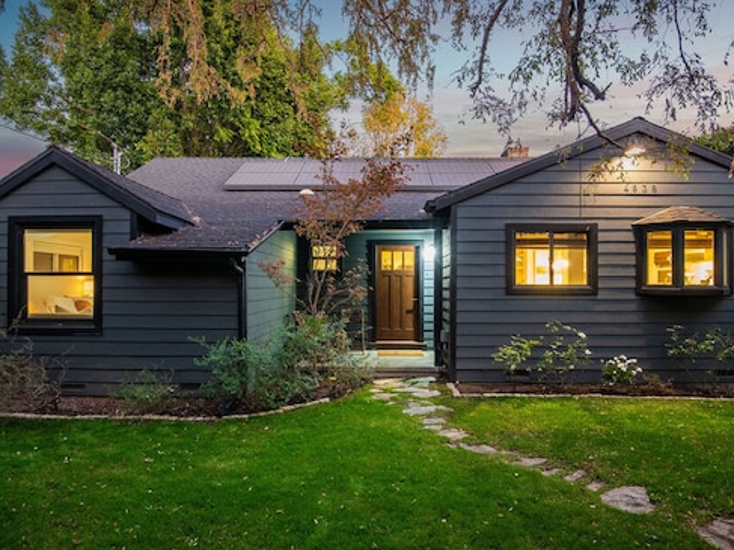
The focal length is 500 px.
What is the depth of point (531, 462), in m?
4.617
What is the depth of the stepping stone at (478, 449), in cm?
493.8
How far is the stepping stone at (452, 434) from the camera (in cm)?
541.4
